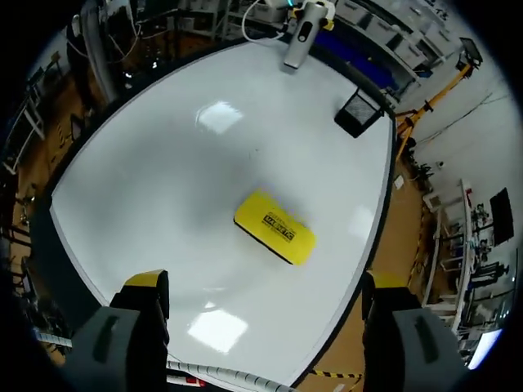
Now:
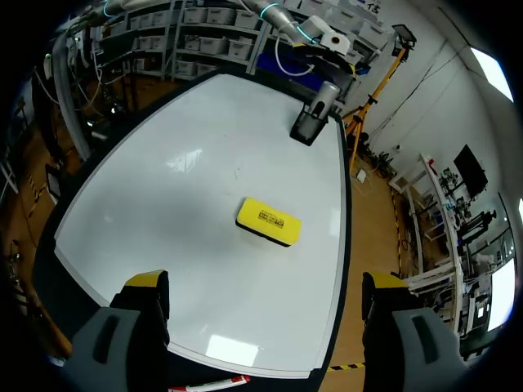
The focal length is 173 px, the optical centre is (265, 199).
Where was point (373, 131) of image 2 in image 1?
[421, 139]
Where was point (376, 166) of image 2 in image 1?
[415, 176]
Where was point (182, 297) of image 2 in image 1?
hidden
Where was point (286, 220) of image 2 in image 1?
[298, 232]
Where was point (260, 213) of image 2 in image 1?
[266, 216]
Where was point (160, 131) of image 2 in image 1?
[179, 90]
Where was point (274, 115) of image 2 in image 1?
[320, 93]
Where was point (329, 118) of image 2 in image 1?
[385, 111]
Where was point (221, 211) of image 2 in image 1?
[226, 196]
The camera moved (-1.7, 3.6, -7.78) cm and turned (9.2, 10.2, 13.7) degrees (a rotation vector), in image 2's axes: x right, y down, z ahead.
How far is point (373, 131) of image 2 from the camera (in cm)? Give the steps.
Match in image 1: (421, 139)
Lens distortion: too large to triangulate
Depth by eye ≈ 212.0 cm
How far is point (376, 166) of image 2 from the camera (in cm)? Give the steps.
Match in image 1: (415, 176)
Lens distortion: too large to triangulate
Depth by eye ≈ 222.1 cm
